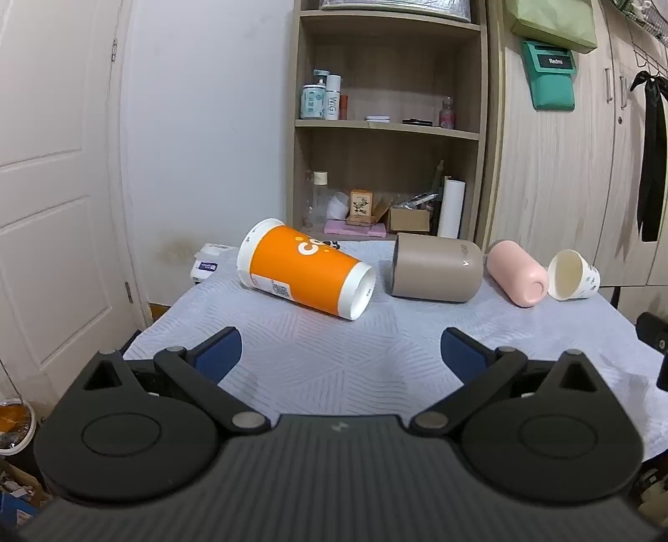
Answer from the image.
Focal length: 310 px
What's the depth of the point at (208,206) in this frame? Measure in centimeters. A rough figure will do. approx. 119 cm
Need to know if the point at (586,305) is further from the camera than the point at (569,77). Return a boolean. false
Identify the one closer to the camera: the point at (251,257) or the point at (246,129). the point at (251,257)
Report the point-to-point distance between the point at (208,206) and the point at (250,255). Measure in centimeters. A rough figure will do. approx. 99 cm
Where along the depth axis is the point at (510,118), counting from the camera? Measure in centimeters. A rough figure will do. approx. 60 cm
